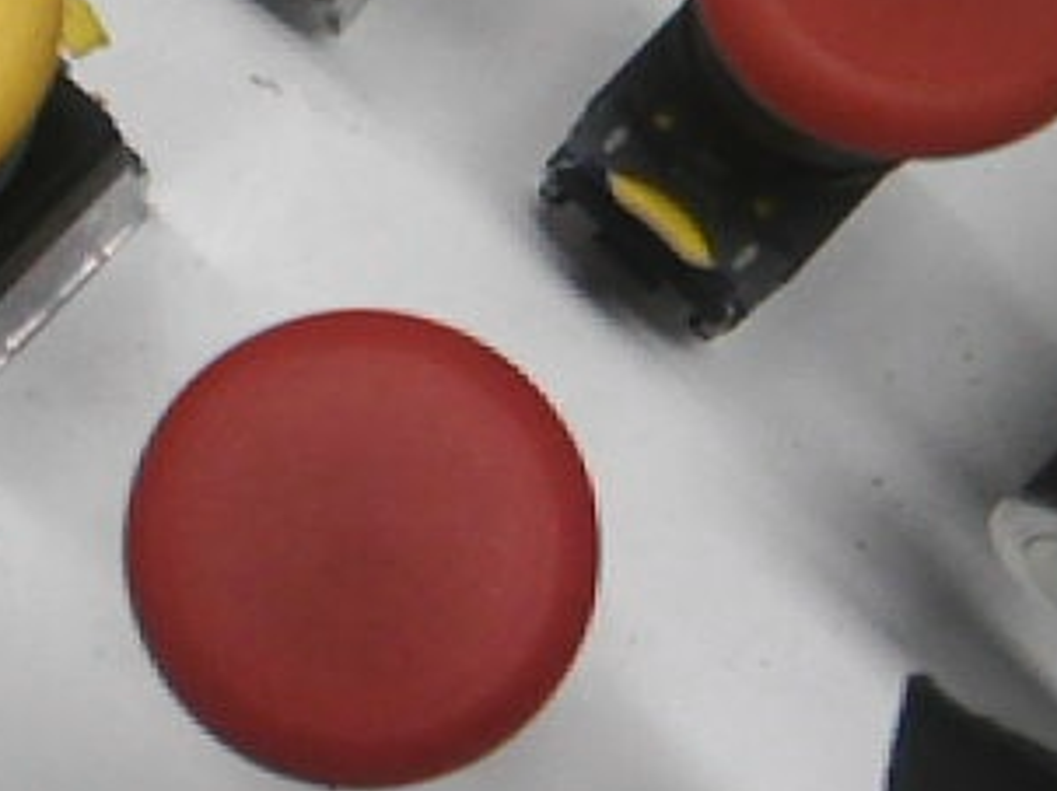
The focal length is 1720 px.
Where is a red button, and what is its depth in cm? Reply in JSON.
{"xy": [362, 533], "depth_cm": 13.7}
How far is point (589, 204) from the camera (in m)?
0.203
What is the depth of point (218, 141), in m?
0.221
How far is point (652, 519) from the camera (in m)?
0.215
